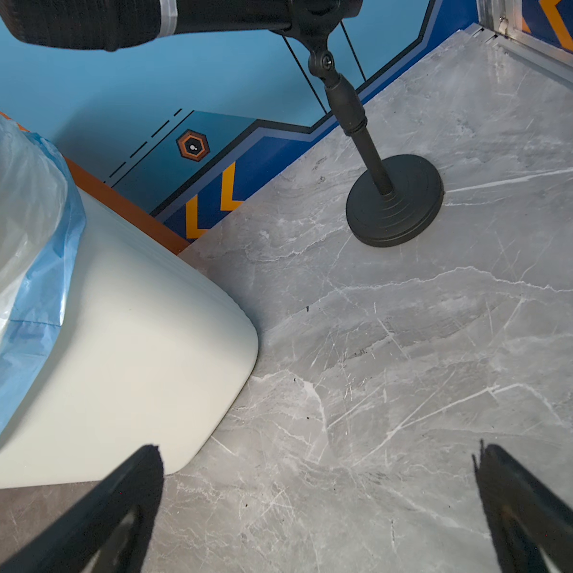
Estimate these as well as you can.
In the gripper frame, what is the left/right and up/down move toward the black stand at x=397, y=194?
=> You point straight at the black stand at x=397, y=194 after moving 9.3 cm right and 0.4 cm up.
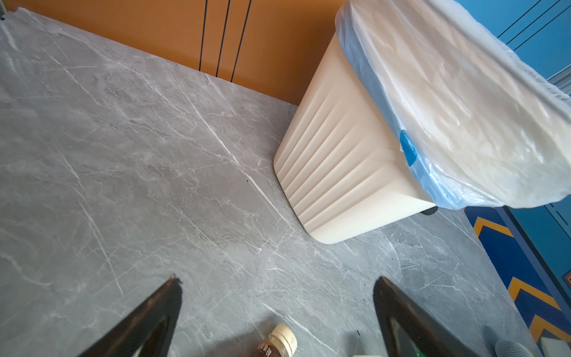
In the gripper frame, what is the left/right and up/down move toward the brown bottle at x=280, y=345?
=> You point straight at the brown bottle at x=280, y=345 after moving 0.4 cm right and 18.0 cm down.
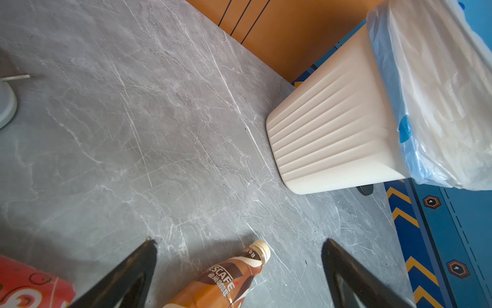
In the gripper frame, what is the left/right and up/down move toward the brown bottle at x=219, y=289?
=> You point straight at the brown bottle at x=219, y=289 after moving 2.2 cm left and 13.0 cm down.
